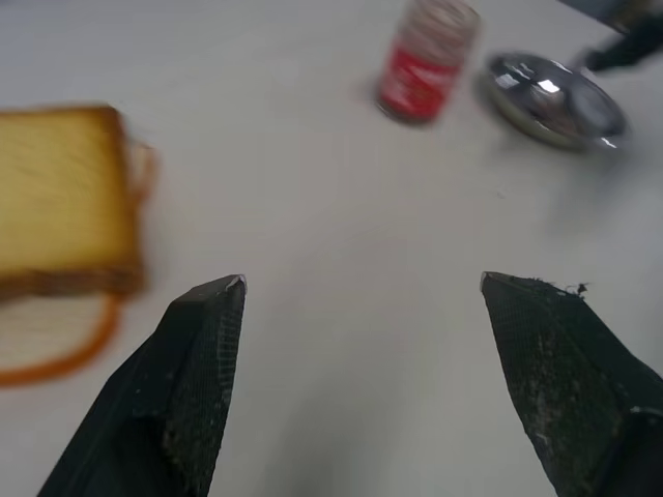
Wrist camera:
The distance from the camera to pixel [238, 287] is 9.8 cm.
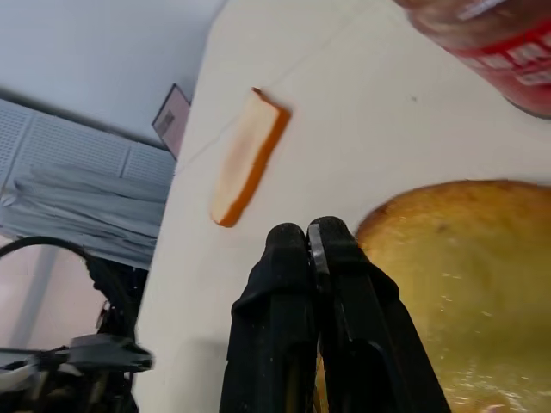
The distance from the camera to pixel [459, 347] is 10.3 cm.
